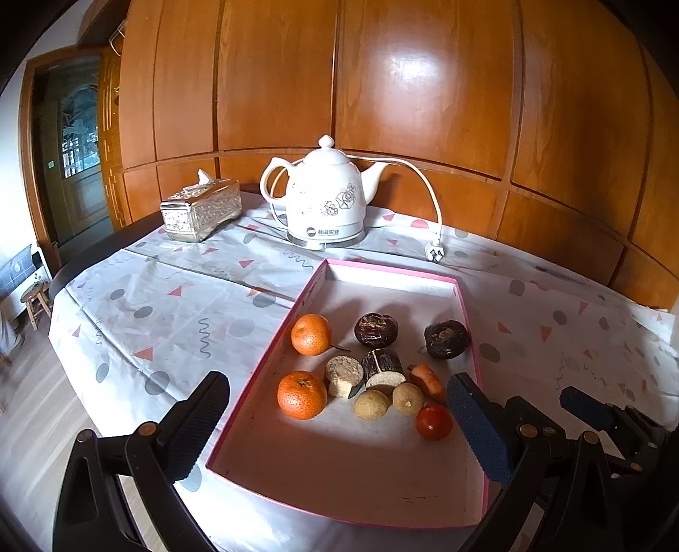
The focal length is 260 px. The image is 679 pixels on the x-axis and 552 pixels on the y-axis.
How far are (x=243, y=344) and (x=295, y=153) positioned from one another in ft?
1.653

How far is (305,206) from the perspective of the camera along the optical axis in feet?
1.390

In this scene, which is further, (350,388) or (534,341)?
(534,341)

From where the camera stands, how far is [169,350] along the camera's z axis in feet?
0.804

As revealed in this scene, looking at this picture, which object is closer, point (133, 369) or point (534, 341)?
point (133, 369)

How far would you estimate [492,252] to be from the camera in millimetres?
477

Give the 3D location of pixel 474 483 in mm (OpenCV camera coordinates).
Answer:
(102, 139, 137)

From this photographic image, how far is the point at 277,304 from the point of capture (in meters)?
0.323

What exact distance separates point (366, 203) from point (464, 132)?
258 mm

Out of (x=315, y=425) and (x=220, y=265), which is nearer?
(x=315, y=425)

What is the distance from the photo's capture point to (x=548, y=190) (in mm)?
379

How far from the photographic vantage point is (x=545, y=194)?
38.8 centimetres

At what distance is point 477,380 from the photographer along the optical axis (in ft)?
0.648

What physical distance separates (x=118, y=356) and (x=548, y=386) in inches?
20.16

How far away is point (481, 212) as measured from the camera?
477 mm

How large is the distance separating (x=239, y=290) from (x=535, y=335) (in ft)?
1.403

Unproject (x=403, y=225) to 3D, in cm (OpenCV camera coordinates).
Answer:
(13.7, -14.5, 51.3)

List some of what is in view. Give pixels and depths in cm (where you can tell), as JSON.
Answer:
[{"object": "door", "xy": [77, 145]}, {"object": "small wooden stool", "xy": [32, 291]}, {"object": "fruits", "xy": [304, 394], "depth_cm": 17.9}, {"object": "glossy wood-panelled wall", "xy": [382, 94], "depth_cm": 41.5}, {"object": "pink tray", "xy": [272, 357], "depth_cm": 22.6}, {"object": "table", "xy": [178, 297], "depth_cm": 32.8}]
